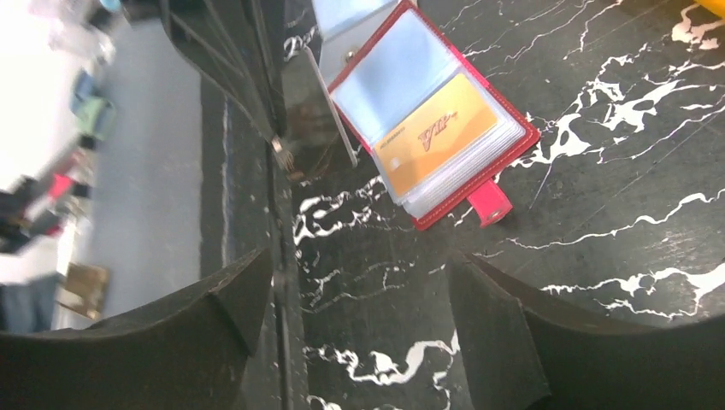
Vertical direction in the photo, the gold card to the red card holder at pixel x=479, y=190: down.
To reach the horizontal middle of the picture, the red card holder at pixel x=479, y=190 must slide left.
